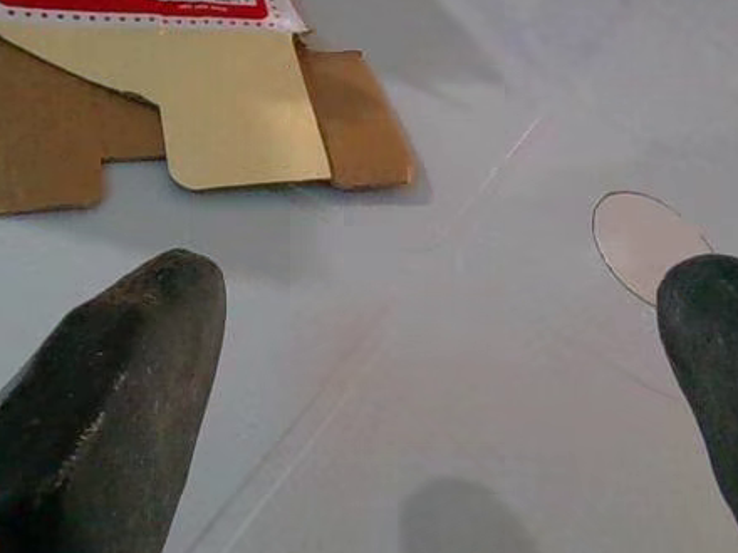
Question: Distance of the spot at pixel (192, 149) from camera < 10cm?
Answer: no

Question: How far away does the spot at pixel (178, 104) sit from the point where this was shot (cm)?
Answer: roughly 17.0cm

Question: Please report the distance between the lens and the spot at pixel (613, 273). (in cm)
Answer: roughly 19.4cm

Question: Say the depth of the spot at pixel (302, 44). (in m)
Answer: roughly 0.203m

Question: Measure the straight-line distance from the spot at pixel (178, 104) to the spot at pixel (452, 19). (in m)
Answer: roughly 0.117m

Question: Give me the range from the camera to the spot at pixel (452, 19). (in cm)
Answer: roughly 24.2cm

